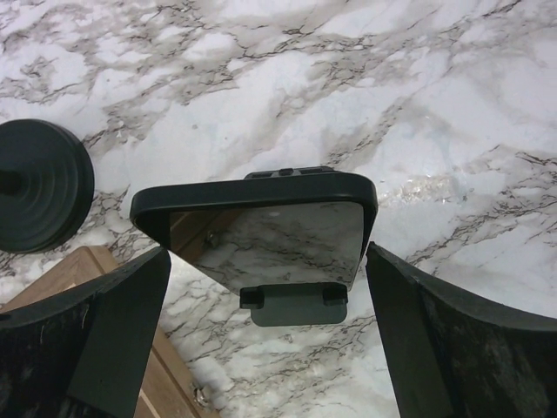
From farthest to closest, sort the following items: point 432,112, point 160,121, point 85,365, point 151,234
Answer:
point 160,121
point 432,112
point 151,234
point 85,365

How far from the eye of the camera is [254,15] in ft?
0.91

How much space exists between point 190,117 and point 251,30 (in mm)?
87

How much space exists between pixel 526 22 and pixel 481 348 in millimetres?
287

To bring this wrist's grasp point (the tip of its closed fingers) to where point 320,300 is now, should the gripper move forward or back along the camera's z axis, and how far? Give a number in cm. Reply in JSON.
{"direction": "forward", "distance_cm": 8.9}

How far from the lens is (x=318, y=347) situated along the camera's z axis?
251mm

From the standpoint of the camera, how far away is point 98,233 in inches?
10.97

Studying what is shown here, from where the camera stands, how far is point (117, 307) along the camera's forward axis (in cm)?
10.2

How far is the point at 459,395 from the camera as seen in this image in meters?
0.07

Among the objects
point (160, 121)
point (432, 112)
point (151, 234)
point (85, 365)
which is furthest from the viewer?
point (160, 121)

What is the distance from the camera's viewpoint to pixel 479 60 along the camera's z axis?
25.2 centimetres

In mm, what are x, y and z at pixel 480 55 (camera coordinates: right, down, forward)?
(149, -116, 252)

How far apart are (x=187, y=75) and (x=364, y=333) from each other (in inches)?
9.63

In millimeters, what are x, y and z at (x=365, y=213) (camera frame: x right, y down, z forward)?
(25, 1, 101)

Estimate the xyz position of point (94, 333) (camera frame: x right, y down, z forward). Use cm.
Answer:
(-5.0, 3.3, 9.0)

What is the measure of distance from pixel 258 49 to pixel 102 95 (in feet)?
0.45

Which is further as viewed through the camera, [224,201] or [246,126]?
[246,126]

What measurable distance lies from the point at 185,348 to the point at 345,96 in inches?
9.06

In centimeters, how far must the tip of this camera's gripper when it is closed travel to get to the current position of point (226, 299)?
12.8

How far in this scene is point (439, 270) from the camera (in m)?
0.24

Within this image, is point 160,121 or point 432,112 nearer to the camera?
point 432,112

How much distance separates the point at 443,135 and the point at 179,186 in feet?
0.72

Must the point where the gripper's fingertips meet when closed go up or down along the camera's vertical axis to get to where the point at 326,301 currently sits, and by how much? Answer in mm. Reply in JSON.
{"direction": "down", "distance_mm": 37}

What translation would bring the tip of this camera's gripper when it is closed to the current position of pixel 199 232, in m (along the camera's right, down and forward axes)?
(-0.021, -0.012, -0.035)

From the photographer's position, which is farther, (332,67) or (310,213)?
(332,67)

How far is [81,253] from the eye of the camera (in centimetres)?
25.3

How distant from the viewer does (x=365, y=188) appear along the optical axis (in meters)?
0.09
